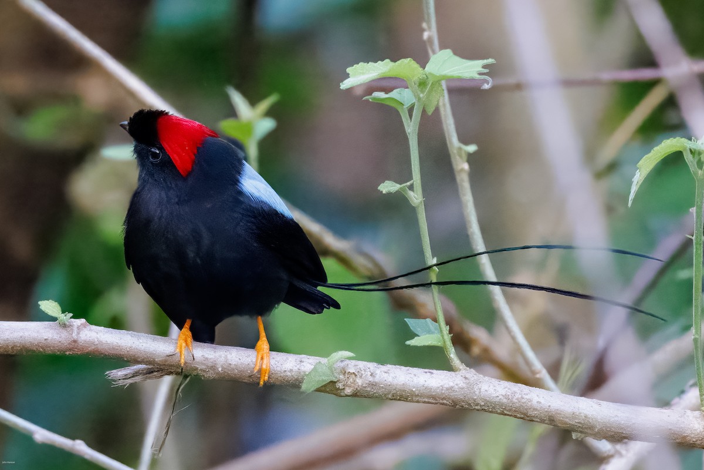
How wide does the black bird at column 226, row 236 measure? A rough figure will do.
8 cm

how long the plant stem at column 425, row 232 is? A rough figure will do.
9 cm

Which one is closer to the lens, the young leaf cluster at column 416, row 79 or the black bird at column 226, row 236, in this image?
The young leaf cluster

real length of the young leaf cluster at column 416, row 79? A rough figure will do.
5 cm

